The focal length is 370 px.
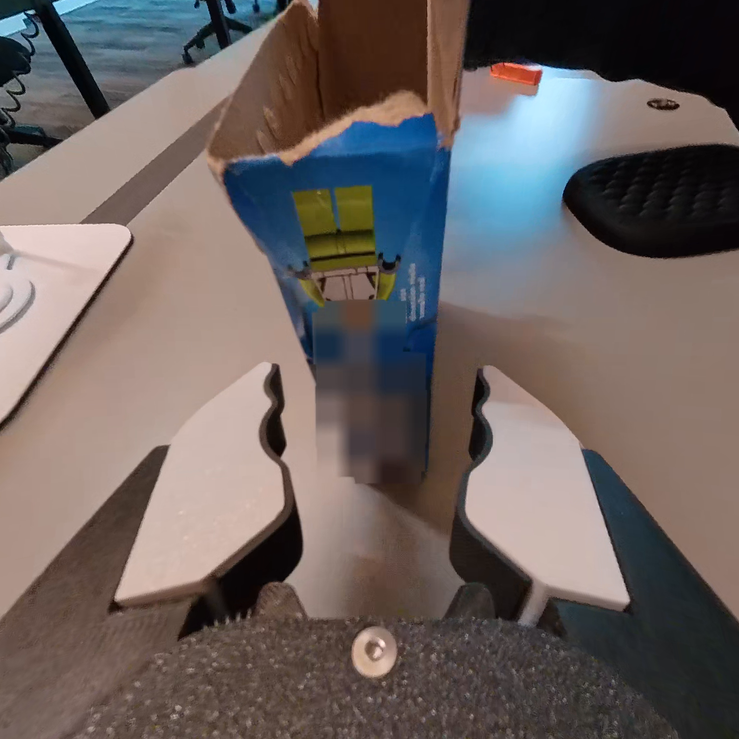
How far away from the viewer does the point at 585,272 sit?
28.4 centimetres

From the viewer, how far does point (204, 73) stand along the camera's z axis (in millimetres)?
624

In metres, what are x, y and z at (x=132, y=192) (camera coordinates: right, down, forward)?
(-0.239, -0.177, 0.401)

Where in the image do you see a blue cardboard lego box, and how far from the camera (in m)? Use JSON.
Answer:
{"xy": [368, 255], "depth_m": 0.083}

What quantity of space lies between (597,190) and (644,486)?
25.6 centimetres

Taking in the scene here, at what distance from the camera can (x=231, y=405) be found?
0.102 m

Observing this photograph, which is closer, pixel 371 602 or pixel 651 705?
pixel 651 705

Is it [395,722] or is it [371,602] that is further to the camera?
[371,602]

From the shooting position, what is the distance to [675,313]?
0.253 meters

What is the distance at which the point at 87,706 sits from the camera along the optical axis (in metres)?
0.045

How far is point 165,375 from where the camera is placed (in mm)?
250

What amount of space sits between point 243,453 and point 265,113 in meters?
0.089

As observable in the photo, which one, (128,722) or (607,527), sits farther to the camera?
(607,527)

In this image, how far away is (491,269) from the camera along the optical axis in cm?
29.3

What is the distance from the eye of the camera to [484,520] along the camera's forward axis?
69mm

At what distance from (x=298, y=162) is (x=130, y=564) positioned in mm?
75

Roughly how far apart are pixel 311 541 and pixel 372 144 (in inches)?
6.60

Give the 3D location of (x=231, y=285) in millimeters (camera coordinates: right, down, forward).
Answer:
(-107, -64, 302)

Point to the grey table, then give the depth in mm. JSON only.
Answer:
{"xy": [611, 380], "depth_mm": 223}
